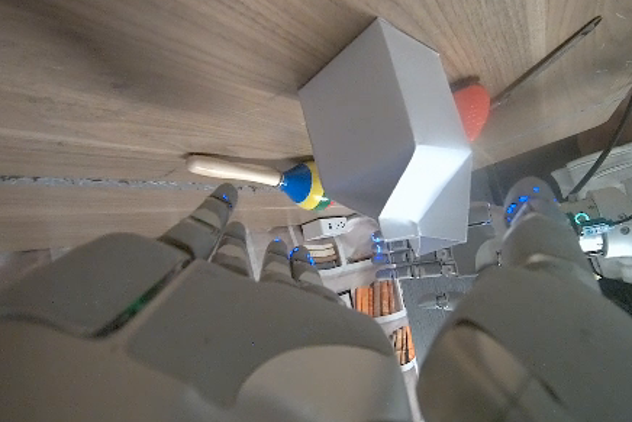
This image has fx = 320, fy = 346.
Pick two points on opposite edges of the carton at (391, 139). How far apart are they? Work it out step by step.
Actual size ≈ 9.9 cm
Edges: (317, 164), (459, 117)
Size in the image = sqrt((459 - 317)^2 + (164 - 117)^2) = 150 px
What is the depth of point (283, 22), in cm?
17.3
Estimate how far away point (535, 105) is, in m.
0.424
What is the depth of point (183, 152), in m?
0.287
